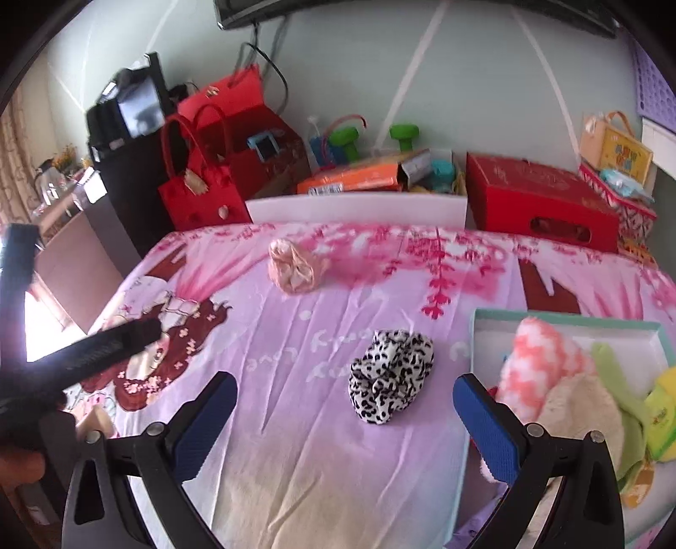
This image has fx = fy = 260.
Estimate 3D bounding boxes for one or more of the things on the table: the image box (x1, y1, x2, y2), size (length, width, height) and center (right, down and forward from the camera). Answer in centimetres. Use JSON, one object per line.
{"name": "leopard print scrunchie", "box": [349, 330, 434, 424], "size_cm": [8.0, 5.0, 4.1], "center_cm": [4.2, 7.6, 18.9]}

